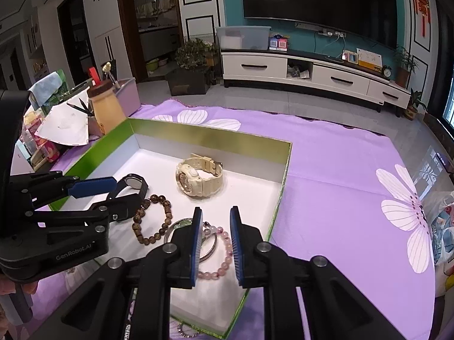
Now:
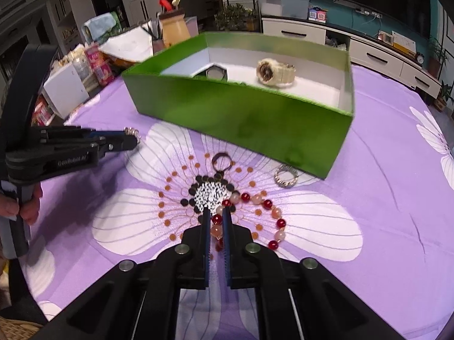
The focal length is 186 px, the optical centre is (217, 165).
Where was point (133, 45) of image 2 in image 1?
[71, 119]
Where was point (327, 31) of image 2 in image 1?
[289, 59]
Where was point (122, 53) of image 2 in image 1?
[60, 133]
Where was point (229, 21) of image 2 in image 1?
[189, 57]
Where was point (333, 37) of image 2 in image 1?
[295, 64]
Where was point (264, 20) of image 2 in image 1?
[223, 54]
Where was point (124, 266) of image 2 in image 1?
on the gripper
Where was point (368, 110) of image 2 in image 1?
[316, 209]
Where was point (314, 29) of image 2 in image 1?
[275, 59]
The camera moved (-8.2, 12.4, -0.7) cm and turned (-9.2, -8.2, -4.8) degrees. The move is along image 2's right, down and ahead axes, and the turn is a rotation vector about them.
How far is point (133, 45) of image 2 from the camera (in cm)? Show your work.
Same point in image 1: (71, 119)
Lens distortion: too large to triangulate
Depth: about 39.9 cm
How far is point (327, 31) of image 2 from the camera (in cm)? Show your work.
Same point in image 1: (289, 59)
Lens distortion: too large to triangulate
Depth: about 112.0 cm
